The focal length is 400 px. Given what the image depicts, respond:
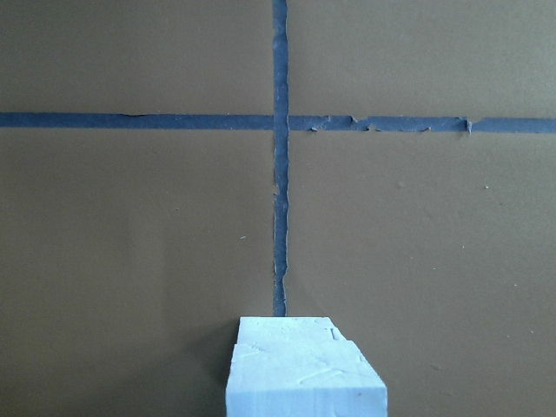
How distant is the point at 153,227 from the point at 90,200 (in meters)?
0.04

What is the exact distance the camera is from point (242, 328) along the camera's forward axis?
24.4 cm

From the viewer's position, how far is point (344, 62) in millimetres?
271

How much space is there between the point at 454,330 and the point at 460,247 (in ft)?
0.19

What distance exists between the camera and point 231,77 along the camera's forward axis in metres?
0.27

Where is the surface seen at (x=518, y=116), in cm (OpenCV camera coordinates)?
(16.4, -6.5, 27.6)

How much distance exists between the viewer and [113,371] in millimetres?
267

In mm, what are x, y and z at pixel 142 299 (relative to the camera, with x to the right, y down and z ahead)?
(-90, 58, 267)

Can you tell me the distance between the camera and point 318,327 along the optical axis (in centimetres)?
24.4

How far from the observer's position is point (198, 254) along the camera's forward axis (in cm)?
26.8

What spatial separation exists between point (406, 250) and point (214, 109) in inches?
6.29

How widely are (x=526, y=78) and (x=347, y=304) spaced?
19.8cm

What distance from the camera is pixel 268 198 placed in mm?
270

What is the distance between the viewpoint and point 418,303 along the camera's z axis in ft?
0.90

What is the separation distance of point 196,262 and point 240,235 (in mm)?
34

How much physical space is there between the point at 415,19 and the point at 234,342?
0.25 metres

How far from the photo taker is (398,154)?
0.897ft

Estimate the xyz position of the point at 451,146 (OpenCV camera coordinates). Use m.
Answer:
(0.118, -0.044, 0.275)
